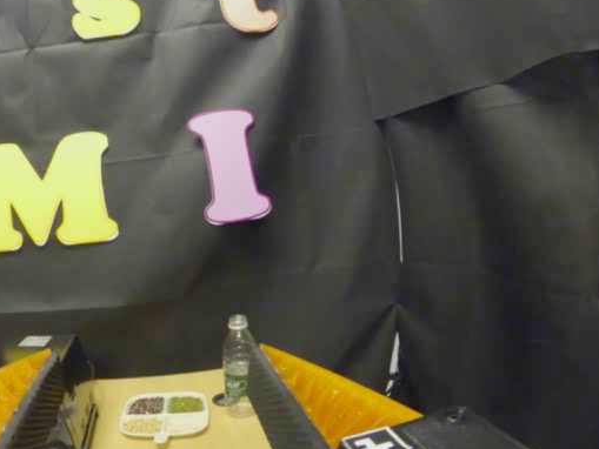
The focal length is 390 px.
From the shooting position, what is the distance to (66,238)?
0.755 metres

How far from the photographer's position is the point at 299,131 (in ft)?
3.165

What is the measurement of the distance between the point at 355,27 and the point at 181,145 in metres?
0.653

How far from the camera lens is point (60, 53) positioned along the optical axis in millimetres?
725

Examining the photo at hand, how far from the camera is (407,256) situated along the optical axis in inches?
40.31

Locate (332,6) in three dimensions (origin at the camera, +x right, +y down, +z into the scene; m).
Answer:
(0.166, -0.718, 0.977)

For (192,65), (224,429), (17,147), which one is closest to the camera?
(224,429)

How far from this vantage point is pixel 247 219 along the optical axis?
89.8 centimetres

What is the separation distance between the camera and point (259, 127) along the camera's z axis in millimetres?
900

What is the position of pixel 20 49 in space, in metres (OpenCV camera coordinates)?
(-0.668, -0.526, 0.678)

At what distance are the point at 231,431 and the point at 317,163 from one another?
722 millimetres

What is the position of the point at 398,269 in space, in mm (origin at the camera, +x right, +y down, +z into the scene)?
(291, 143, 1061)

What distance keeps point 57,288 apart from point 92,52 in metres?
0.688

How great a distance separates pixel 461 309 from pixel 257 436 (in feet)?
1.888

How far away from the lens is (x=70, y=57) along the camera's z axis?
73.6 centimetres

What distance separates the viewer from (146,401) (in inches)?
23.88

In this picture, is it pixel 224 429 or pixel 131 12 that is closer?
pixel 224 429

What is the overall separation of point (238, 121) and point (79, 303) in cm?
63.2

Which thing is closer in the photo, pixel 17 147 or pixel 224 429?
pixel 224 429

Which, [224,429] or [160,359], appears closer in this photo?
[224,429]

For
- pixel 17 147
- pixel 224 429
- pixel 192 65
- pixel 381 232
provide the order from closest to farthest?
pixel 224 429 < pixel 17 147 < pixel 192 65 < pixel 381 232

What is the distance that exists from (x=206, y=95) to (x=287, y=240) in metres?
0.453

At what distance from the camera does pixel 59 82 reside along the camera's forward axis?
73.4 centimetres
